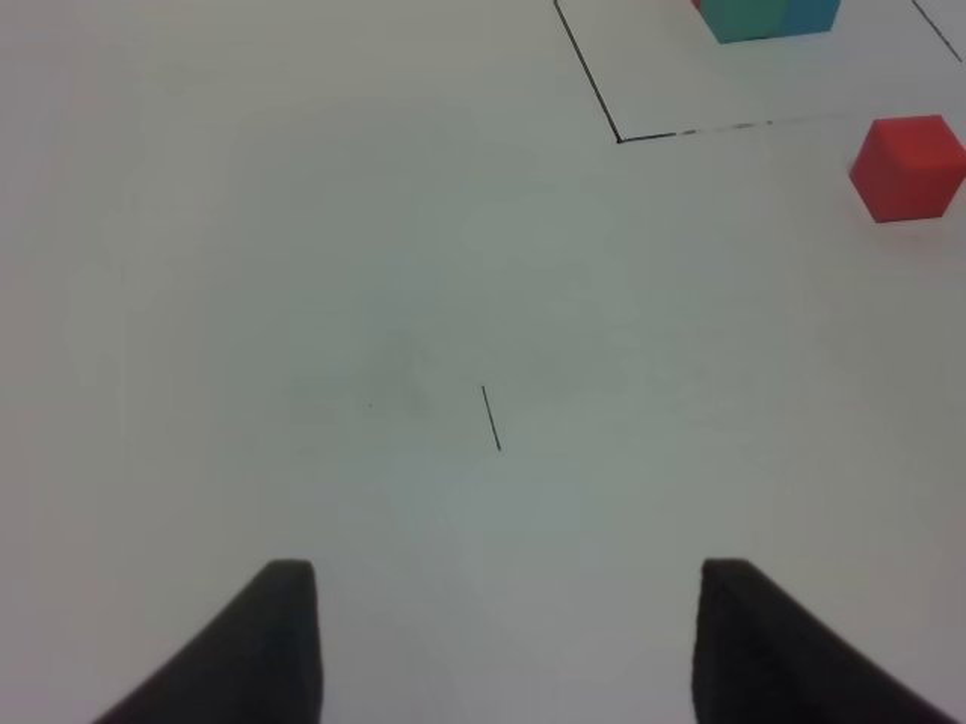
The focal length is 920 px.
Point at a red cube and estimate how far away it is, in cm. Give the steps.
Position in the image: (906, 168)
Edge pixels: (904, 118), (912, 219)
Size in the image = √((912 − 904)² + (219 − 118)²) = 101 px
Actual size ≈ 5.4 cm
Depth = focal length × actual size ÷ size in the image = 920 × 5.4 ÷ 101 = 49.2 cm
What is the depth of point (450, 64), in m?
0.575
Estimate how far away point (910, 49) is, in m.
0.588
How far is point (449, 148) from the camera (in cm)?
52.9
